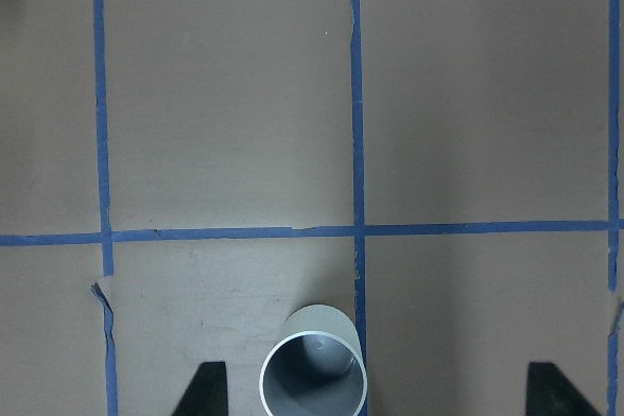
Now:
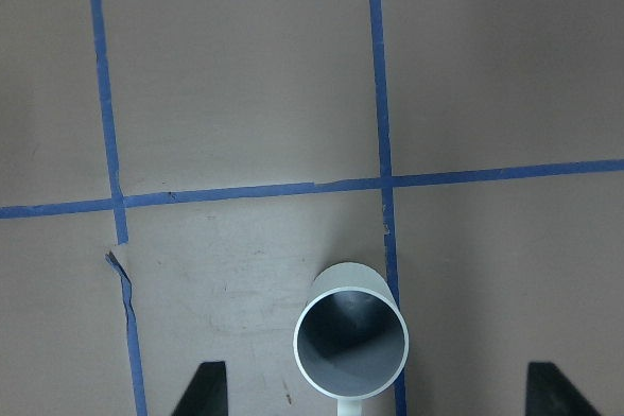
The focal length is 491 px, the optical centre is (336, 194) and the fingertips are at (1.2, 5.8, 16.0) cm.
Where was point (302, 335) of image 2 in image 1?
[270, 373]
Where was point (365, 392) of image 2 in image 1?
out of view
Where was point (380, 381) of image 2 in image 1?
out of view
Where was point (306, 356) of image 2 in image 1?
[272, 393]
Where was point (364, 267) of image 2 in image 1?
[334, 310]
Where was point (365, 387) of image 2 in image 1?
out of view
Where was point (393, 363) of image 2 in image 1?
[351, 405]
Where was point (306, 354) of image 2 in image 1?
[272, 392]
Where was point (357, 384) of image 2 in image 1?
out of view
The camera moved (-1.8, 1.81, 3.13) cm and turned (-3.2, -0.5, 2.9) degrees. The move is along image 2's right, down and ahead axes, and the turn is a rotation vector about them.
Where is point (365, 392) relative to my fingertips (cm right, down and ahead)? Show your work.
Match in image 1: out of view, so can't triangulate
Depth ≈ 35.4 cm
Right of the camera = (x - centre x) · depth / focal length = (365 - 336) · 35.4 / 491 = 2.1 cm
Down from the camera = (y - centre y) · depth / focal length = (392 - 194) · 35.4 / 491 = 14.3 cm
From the fingertips = (right, down, depth) - fingertips = (2.1, 14.3, 35.4) - (1.2, 5.8, 16.0) = (0.9, 8.5, 19.4) cm
Between the fingers? no
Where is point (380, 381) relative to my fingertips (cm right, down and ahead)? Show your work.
Match in image 1: out of view, so can't triangulate
Depth ≈ 36.0 cm
Right of the camera = (x - centre x) · depth / focal length = (380 - 336) · 36.0 / 491 = 3.2 cm
Down from the camera = (y - centre y) · depth / focal length = (381 - 194) · 36.0 / 491 = 13.7 cm
From the fingertips = (right, down, depth) - fingertips = (3.2, 13.7, 36.0) - (1.2, 5.8, 16.0) = (2.0, 7.9, 20.0) cm
Between the fingers? no
